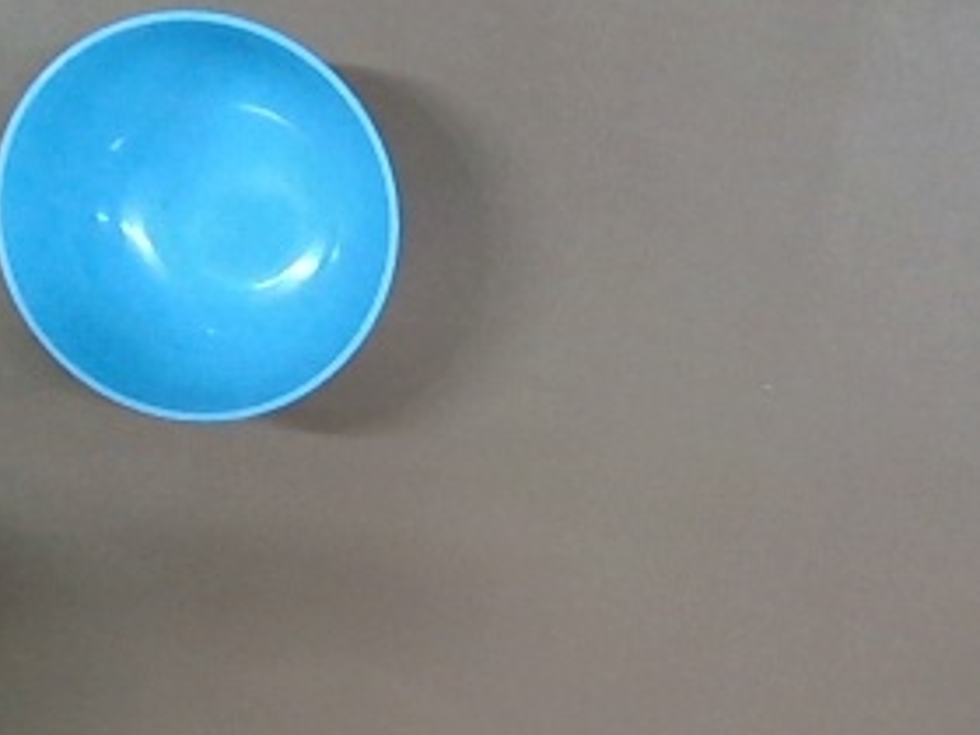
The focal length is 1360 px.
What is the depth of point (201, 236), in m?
0.491
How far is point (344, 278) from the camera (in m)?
0.481
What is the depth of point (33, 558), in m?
0.525
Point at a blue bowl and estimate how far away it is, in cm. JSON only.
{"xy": [190, 176], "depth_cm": 48.6}
